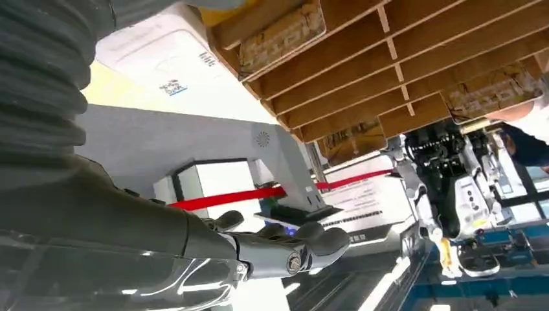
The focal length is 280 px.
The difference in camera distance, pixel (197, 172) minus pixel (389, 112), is 10.6 ft.
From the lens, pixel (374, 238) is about 24.8 ft away.
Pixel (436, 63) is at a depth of 0.7 ft.
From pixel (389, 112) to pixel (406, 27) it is 0.3 ft.
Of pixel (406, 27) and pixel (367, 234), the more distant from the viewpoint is pixel (367, 234).
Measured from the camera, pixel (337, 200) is 26.4 ft away.
